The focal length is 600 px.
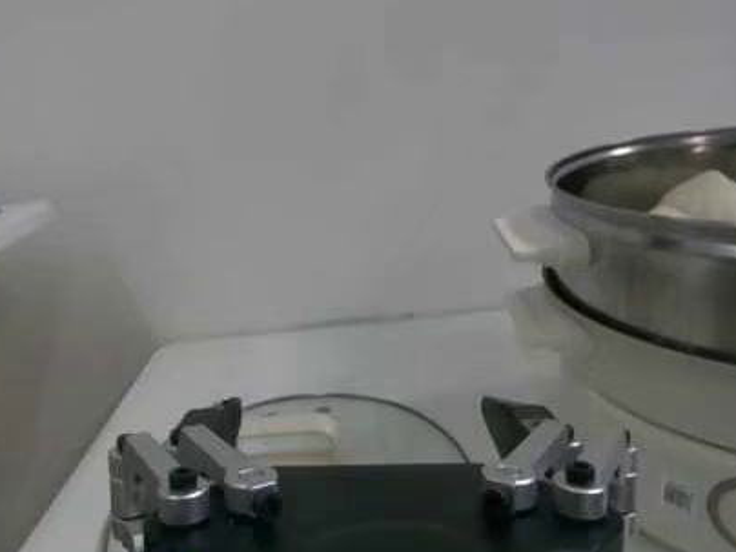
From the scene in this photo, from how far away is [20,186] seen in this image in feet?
2.230

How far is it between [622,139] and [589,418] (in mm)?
395

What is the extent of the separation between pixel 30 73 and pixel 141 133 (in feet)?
0.446

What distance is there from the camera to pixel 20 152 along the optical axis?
0.666 m

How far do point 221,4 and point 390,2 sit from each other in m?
0.180

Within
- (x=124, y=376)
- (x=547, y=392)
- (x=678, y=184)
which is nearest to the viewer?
(x=678, y=184)

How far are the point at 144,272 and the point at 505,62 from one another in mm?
485

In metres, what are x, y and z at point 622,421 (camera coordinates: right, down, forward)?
(0.159, 0.092, 0.387)

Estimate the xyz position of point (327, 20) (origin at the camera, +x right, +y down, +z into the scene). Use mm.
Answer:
(-45, -272, 632)

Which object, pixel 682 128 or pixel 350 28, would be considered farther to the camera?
pixel 682 128

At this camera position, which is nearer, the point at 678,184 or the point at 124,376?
the point at 678,184

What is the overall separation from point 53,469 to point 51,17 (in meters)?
0.592

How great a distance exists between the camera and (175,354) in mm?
723

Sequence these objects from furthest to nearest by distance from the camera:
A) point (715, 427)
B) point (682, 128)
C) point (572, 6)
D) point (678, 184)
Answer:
point (682, 128) > point (572, 6) > point (678, 184) > point (715, 427)

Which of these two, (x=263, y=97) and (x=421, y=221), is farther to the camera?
(x=421, y=221)

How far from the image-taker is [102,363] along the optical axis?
76.3 cm

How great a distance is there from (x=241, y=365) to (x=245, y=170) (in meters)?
0.224

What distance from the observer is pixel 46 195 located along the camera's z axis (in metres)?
0.684

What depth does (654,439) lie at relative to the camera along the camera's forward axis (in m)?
0.368

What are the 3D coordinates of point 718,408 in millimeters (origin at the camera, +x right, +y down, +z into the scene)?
(187, 71, 331)

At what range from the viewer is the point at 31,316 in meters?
0.735

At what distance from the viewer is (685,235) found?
0.308 metres

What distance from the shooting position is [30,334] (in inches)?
29.30
